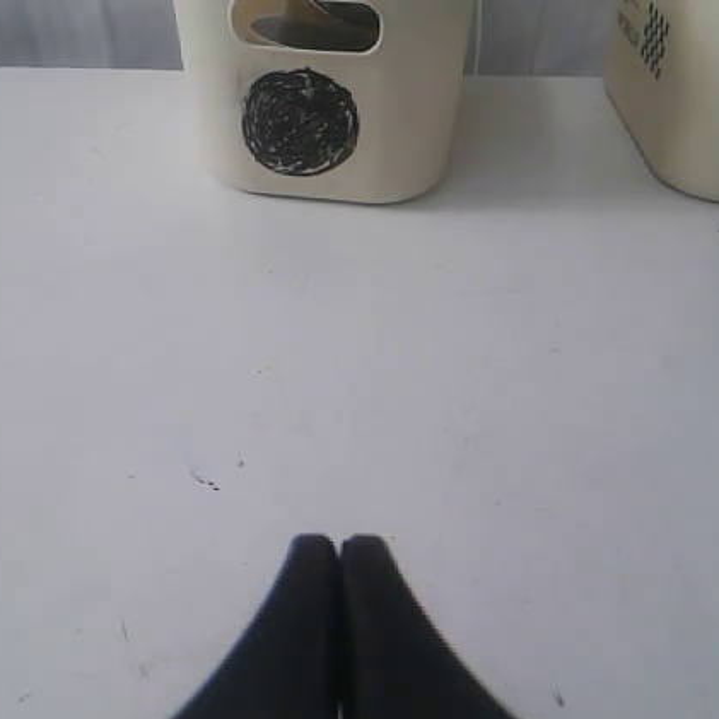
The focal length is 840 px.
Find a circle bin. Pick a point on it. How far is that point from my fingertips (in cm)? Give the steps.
Where the fingertips would meet: pixel (338, 596), depth ≈ 12.0 cm
Circle bin: pixel (327, 101), depth ≈ 45.3 cm
Forward = object depth − fingertip depth = 45.3 − 12.0 = 33.3 cm
Right of the fingertips ≈ -0.1 cm
Down from the fingertips ≈ -17.7 cm
Total distance = √(forward² + right² + down²) = √(33.3² + (-0.1)² + (-17.7)²) = 37.7 cm
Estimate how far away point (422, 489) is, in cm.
32.7
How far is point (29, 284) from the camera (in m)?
0.44
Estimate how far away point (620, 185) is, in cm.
53.4
